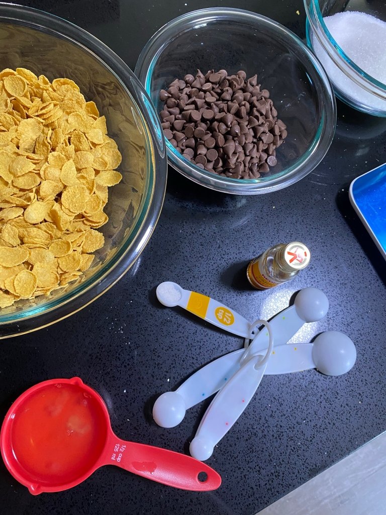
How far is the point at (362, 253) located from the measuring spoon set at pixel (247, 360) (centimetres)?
14.9 cm
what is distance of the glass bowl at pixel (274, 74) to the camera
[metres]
0.523 m
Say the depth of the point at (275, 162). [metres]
0.495 m
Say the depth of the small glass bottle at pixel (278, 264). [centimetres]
43.6 cm
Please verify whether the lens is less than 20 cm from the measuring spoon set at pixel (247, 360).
no
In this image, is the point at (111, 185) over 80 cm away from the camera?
no
